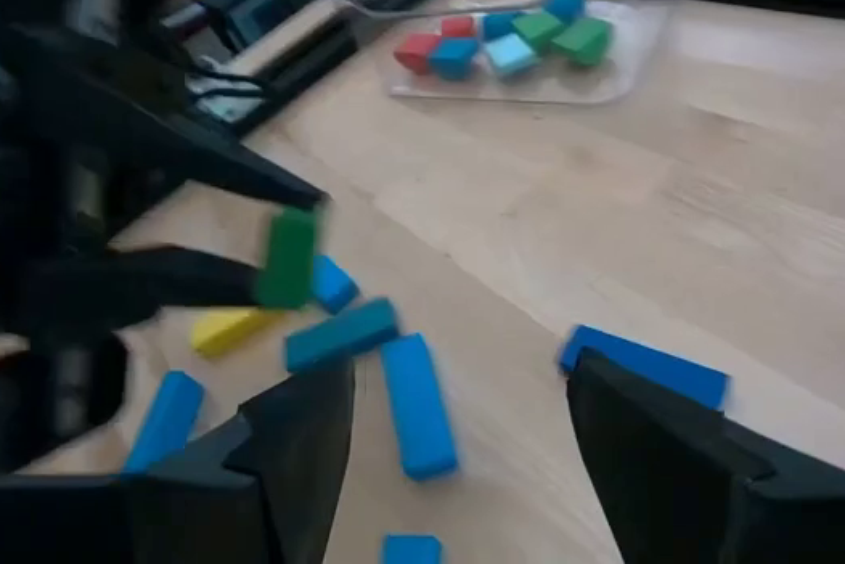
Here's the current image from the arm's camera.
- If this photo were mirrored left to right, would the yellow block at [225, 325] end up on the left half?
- no
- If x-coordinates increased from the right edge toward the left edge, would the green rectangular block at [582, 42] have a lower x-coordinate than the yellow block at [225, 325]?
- yes
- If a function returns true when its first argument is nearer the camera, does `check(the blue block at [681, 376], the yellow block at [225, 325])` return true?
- yes
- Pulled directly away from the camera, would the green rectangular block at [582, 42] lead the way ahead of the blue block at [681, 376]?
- yes
